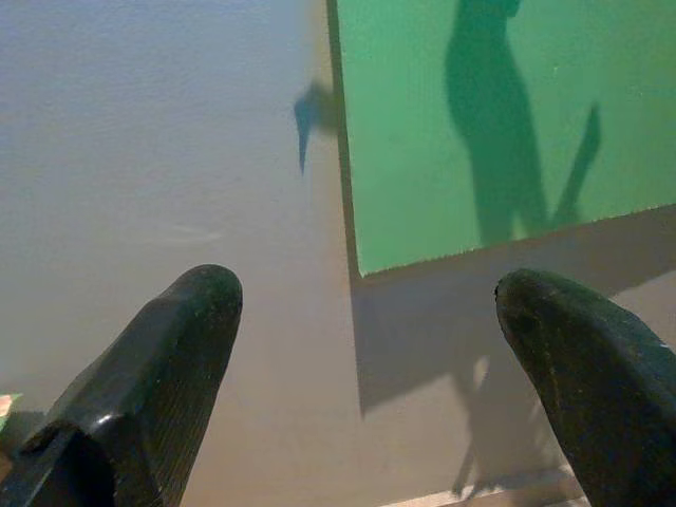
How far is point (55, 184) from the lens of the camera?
12.81 inches

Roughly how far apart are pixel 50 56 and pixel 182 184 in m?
0.115

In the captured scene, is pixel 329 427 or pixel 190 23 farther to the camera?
pixel 329 427

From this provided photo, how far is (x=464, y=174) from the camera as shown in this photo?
1.142 ft

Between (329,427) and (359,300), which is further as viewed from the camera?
(329,427)

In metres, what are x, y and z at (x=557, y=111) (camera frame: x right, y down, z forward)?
(0.166, -0.109, 0.330)

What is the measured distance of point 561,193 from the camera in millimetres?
373

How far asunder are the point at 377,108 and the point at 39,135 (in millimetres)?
241

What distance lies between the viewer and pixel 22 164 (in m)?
0.313

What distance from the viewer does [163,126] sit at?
0.314 metres

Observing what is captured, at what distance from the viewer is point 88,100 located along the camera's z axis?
29.6cm

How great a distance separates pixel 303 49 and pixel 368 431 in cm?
47.7

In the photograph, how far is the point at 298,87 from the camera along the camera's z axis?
31.1cm

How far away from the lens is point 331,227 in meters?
0.382

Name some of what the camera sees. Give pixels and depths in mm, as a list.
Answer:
- grey wall (157, 157): 327 mm
- green panel (474, 106): 316 mm

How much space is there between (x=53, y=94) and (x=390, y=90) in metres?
0.230

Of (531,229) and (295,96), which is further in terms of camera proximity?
(531,229)

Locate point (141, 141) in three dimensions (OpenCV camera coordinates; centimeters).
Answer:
(-14.9, -8.3, 31.8)
